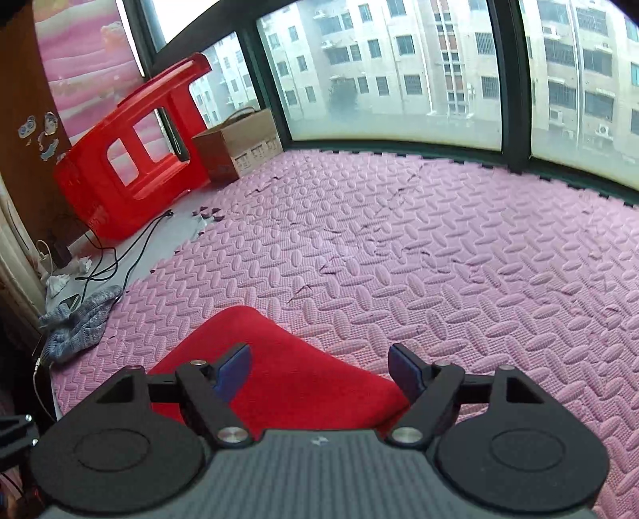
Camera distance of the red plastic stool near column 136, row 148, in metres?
~0.551 metres.
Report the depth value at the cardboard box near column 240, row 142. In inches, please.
~23.0 inches.
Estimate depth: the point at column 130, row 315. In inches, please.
~12.9 inches.
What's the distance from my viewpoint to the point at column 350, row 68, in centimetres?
~55.4 centimetres.
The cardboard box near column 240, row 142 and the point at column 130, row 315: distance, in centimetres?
~43.4 centimetres.
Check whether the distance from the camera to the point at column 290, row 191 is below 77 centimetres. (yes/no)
Yes.
